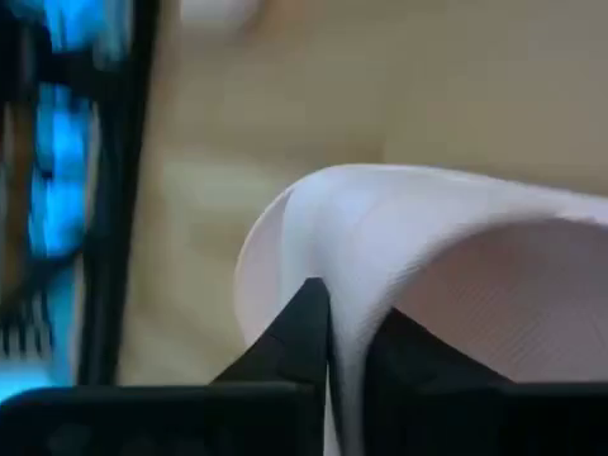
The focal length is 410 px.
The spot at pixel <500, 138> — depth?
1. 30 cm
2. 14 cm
2
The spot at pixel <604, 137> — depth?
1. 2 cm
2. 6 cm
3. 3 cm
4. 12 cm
4
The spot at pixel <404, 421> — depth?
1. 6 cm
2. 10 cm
1
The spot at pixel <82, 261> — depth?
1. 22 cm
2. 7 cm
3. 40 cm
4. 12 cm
3
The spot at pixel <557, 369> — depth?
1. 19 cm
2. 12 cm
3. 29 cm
2
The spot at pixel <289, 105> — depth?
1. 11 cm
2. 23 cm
2
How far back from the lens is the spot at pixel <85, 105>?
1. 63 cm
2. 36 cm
2
